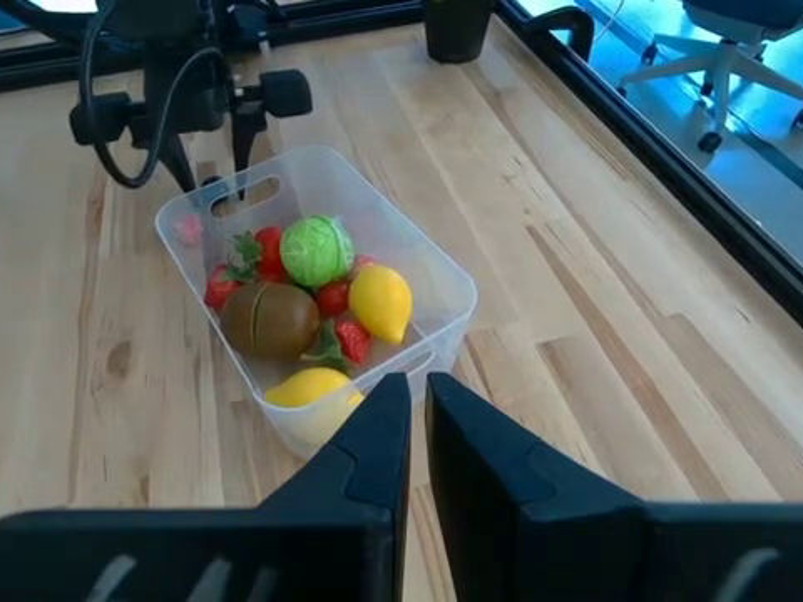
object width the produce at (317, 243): 4.7 centimeters
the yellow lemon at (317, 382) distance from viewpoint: 29.8 centimeters
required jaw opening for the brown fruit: 6.6 centimeters
